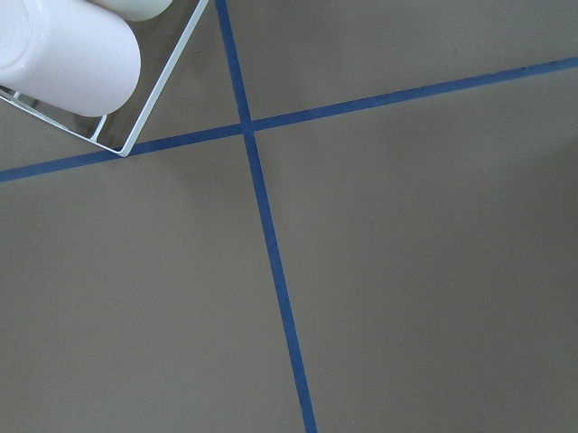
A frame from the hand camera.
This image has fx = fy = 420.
Seen from the camera, the surface at <386, 229> lies at a depth of 38.0 centimeters.
The estimated depth of the surface at <414, 269> from the camera is 37.9 centimeters.
The range from the camera to the surface at <69, 220> is 37.0 centimeters.
As far as I can tell, the surface at <22, 361> is 36.1 centimeters from the camera.
Checking the surface at <394, 27> against the surface at <109, 38>, the one with less depth is the surface at <109, 38>.
From where the picture was taken, the surface at <92, 141> is about 36.2 centimeters away.
The surface at <394, 27> lies at a distance from the surface at <92, 141> of about 29.1 centimeters.
